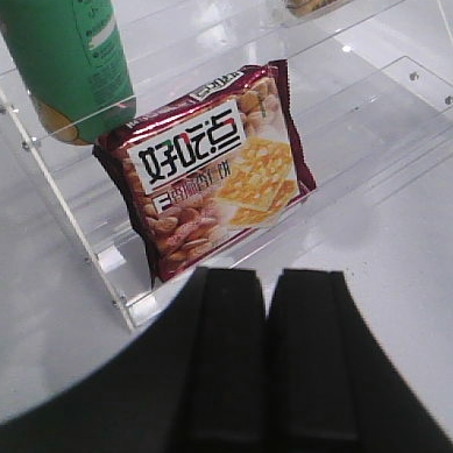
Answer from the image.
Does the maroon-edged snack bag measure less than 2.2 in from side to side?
No.
